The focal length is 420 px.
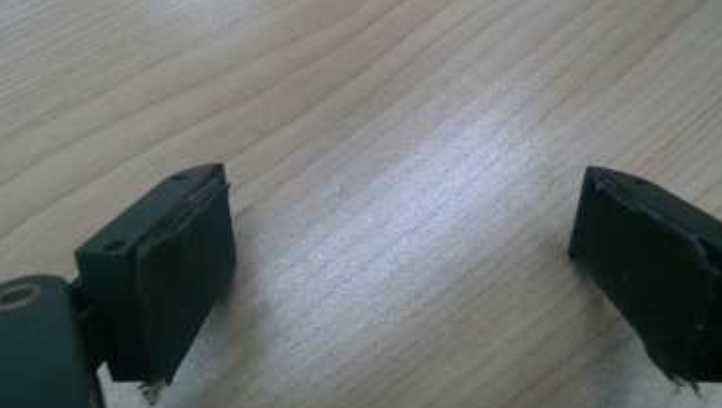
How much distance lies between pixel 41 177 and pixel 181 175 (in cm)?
5.3

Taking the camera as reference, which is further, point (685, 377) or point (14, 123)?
point (14, 123)

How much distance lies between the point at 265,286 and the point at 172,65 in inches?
2.90

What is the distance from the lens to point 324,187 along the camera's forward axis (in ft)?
0.359

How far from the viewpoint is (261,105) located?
0.392 ft

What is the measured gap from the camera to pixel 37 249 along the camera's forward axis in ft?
0.339

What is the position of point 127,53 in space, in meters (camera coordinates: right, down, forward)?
(-0.070, -0.045, 0.127)

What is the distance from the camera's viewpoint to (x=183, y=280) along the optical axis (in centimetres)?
7.4

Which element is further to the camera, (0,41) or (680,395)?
(0,41)

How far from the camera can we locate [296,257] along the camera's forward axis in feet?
0.335

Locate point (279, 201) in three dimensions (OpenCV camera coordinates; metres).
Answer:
(-0.021, -0.001, 0.108)

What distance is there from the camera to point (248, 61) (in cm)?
12.6

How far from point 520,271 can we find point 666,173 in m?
0.051

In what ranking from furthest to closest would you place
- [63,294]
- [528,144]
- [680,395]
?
[528,144] → [680,395] → [63,294]

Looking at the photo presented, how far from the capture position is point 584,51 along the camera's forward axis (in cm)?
12.7

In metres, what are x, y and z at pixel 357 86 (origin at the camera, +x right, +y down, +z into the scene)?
(-0.001, -0.034, 0.122)

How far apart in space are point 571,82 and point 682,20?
0.050m

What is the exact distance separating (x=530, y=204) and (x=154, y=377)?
0.295ft

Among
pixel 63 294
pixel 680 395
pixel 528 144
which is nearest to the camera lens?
pixel 63 294

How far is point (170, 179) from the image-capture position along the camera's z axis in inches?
3.31

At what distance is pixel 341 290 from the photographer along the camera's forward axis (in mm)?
99

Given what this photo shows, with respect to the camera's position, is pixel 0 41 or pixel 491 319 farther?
pixel 0 41

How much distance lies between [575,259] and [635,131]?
0.149 feet
